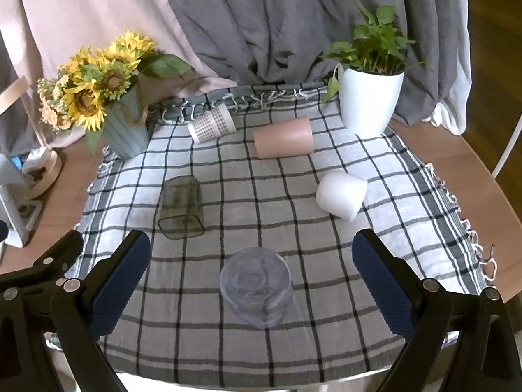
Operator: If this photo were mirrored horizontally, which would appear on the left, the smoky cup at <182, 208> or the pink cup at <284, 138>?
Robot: the pink cup
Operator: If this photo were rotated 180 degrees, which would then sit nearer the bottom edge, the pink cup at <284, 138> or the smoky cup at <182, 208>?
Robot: the pink cup
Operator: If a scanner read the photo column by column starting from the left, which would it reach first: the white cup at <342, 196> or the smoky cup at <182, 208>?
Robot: the smoky cup
